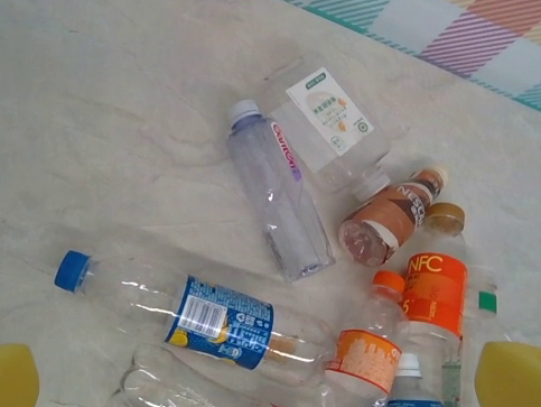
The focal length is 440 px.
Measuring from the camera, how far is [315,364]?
0.38 m

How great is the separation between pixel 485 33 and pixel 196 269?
0.48 meters

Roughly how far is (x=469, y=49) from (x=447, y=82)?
5.1 centimetres

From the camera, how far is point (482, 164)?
1.927 ft

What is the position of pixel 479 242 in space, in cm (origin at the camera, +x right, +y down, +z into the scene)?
(25.4, 4.8, 54.3)

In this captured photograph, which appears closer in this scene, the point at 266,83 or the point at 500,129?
the point at 266,83

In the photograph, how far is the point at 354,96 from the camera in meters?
0.54

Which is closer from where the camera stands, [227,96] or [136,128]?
[136,128]

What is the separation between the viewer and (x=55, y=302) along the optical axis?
355 millimetres

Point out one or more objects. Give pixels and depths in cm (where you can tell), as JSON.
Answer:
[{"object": "clear white-capped bottle", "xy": [279, 186]}, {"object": "orange NFC bottle", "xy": [434, 288], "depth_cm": 42.8}]

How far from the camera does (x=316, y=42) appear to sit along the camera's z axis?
1.811 feet

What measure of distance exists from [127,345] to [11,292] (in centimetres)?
10.3

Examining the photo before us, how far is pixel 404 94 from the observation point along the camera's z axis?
578 mm

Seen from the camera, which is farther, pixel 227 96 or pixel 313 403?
pixel 227 96

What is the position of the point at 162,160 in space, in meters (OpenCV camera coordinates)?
(-0.106, -0.042, 0.429)

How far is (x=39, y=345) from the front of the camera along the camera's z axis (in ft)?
1.12

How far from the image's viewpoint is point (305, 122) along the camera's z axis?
444 millimetres

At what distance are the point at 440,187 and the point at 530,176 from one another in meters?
0.20
